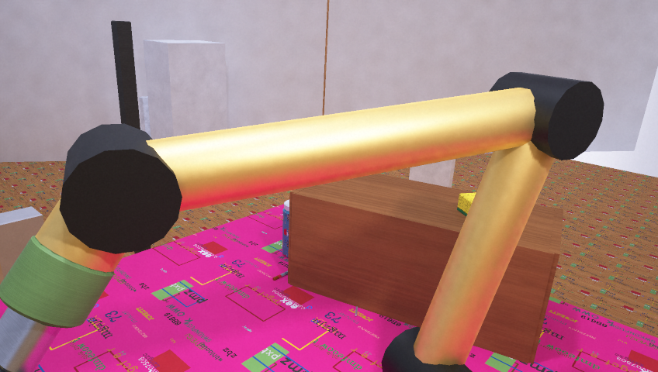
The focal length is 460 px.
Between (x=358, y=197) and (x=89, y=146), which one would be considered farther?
(x=358, y=197)

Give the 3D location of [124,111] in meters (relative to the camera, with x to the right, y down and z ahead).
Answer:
(-0.962, -0.352, 2.165)

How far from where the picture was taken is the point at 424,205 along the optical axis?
956 millimetres

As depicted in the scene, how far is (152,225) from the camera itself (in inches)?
15.29

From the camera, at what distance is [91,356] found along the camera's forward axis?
811 mm

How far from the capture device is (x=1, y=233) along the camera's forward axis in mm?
1591

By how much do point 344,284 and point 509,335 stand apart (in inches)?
13.26

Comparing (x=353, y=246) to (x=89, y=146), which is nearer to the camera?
(x=89, y=146)

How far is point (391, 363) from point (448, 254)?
11.51 inches

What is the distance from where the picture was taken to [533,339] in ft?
2.723

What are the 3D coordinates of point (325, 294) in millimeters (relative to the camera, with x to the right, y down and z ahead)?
(-8, 240, 1022)

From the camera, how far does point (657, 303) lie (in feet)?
7.662

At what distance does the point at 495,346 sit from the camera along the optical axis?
0.868 meters

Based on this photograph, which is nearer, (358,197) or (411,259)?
(411,259)

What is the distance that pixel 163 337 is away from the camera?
86.7 centimetres

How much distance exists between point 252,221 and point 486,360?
2.564 feet

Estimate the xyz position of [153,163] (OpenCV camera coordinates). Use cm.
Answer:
(-14.2, -1.9, 37.2)

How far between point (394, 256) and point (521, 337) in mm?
269

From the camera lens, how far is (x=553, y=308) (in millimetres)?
1025

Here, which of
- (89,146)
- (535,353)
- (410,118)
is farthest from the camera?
(535,353)

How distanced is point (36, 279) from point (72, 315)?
0.042m

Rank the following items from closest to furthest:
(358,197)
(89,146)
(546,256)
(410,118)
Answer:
(89,146) → (410,118) → (546,256) → (358,197)

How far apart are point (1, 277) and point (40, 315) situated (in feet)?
5.316
